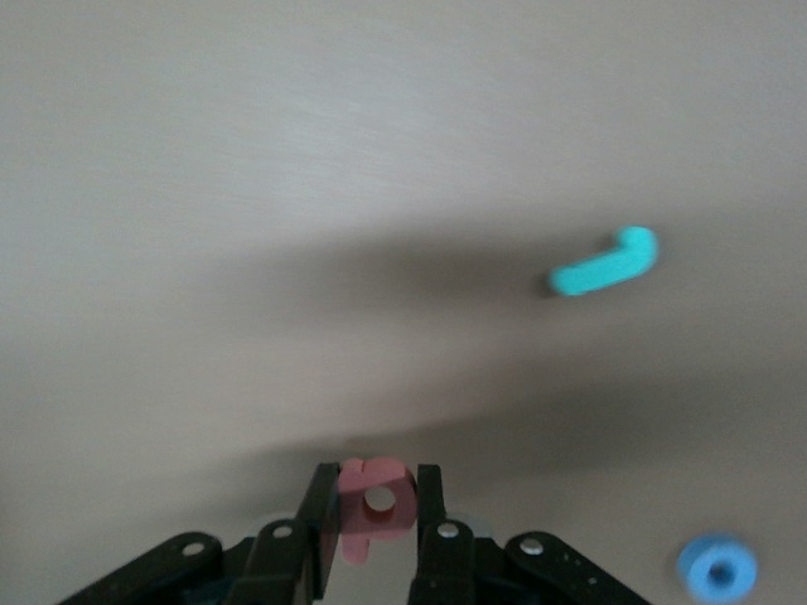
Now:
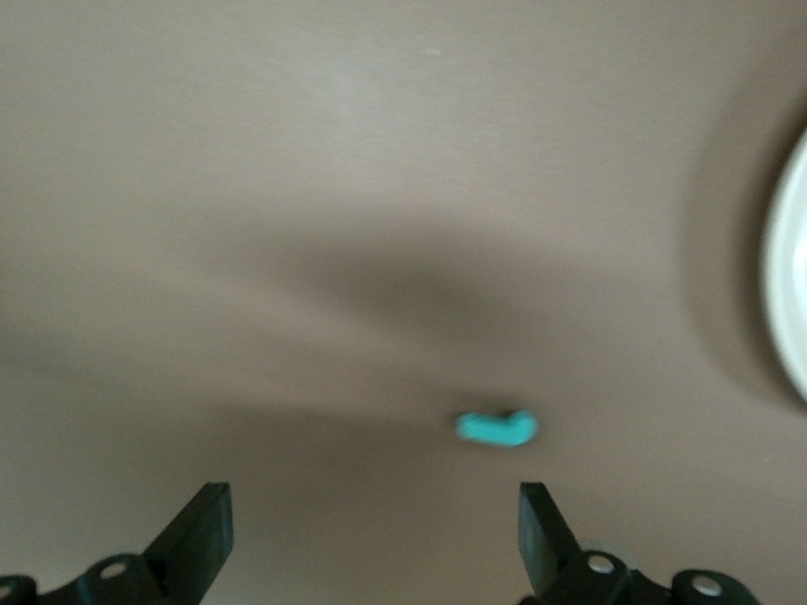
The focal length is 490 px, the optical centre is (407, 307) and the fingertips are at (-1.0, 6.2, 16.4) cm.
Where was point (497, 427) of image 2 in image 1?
[605, 264]
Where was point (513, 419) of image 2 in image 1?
[619, 243]
